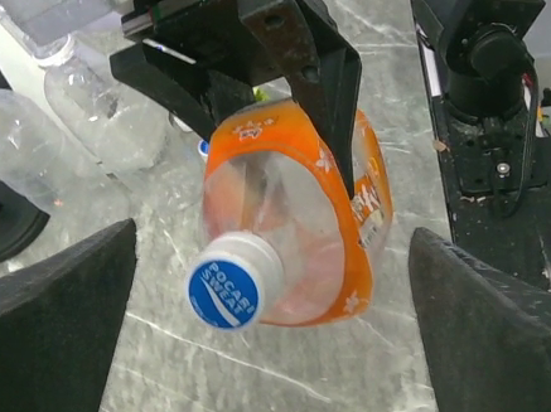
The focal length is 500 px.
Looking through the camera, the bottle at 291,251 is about 0.20 m away.
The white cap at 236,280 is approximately 0.03 m in width.
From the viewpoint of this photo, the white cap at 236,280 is 0.16 m away.
